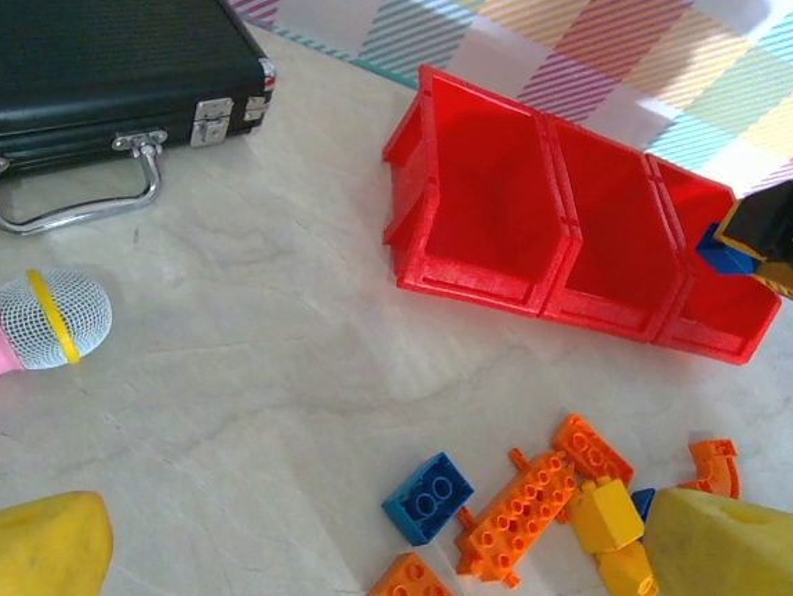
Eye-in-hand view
In the direction the gripper is pointing, how far off is the toy microphone?
1: 8.9 centimeters 2: 30.5 centimeters 3: 16.5 centimeters 4: 56.4 centimeters
3
Would the gripper have to move left or right to meet the toy microphone?
1: right 2: left
2
how far is the blue brick near (437,490) in front of gripper along the direction its pointing
1: 18.8 centimeters 2: 30.0 centimeters
1
Tell the distance of the fingers tips to the yellow cube near (603,513).
1: 32.1 centimeters 2: 15.5 centimeters 3: 7.5 centimeters
1
Would you say the blue brick near (437,490) is left or right of the gripper?
1: left 2: right
2
